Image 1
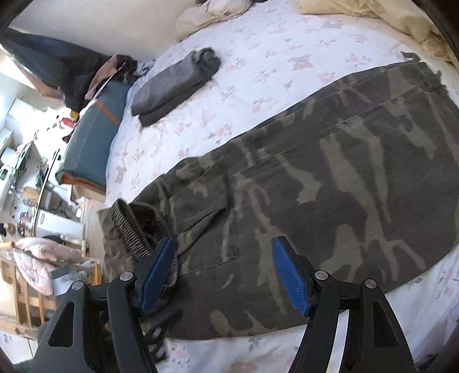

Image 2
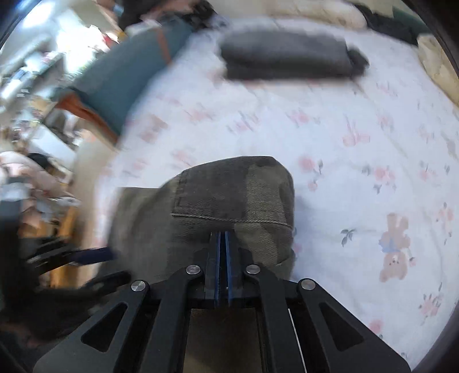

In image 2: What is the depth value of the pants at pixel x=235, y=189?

Somewhere near 4.7in.

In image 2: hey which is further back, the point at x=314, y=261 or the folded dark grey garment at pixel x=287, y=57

Probably the folded dark grey garment at pixel x=287, y=57.

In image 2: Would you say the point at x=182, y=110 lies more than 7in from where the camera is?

yes

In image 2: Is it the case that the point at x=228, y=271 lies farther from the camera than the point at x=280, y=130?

no

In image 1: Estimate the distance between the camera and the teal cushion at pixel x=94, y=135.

About 23.3in.

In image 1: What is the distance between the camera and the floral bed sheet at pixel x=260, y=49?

I'd say 14.6in.

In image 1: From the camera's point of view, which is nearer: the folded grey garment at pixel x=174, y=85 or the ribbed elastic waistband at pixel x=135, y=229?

The ribbed elastic waistband is closer.

